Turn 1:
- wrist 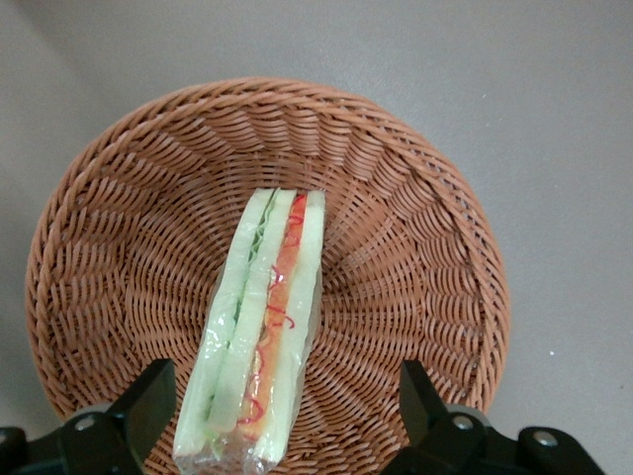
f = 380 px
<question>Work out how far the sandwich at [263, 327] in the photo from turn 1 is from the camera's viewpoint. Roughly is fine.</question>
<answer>19 centimetres.</answer>
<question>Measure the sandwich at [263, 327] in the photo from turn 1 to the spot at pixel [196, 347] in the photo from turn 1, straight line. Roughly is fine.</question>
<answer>12 centimetres.</answer>
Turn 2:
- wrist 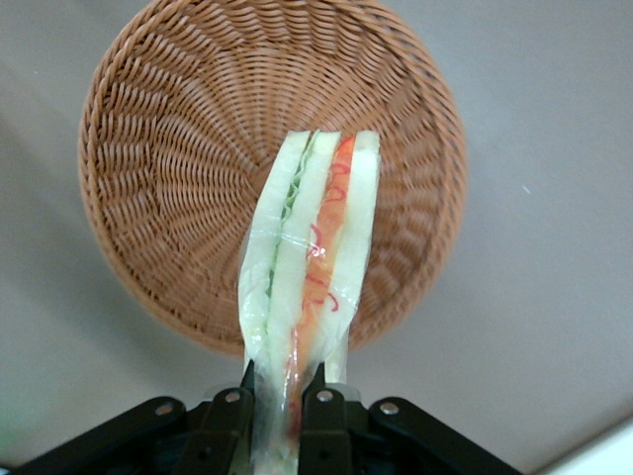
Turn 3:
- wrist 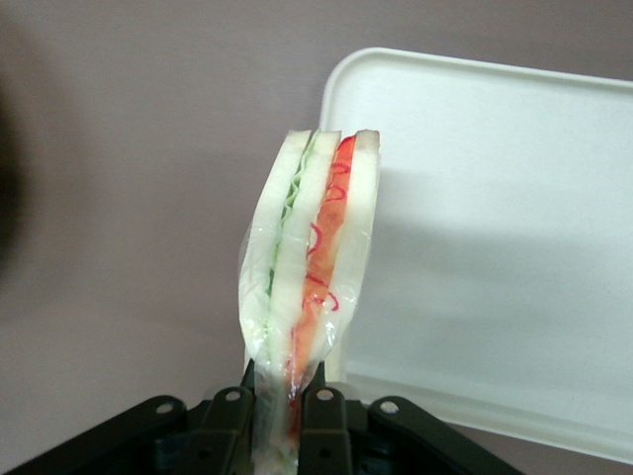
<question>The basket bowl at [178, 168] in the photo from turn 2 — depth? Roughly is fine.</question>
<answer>33 centimetres.</answer>
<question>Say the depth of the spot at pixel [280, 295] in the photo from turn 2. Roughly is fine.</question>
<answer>14 centimetres.</answer>
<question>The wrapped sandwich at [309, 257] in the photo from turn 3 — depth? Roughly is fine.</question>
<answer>15 centimetres.</answer>
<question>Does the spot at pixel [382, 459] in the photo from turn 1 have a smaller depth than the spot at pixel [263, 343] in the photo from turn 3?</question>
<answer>No.</answer>
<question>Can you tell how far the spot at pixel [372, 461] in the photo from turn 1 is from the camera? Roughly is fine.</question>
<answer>27 centimetres.</answer>
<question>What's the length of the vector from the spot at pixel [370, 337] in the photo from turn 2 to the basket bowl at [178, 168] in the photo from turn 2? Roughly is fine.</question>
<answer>22 centimetres.</answer>
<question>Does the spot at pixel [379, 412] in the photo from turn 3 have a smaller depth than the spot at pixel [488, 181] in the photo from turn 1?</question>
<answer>Yes.</answer>
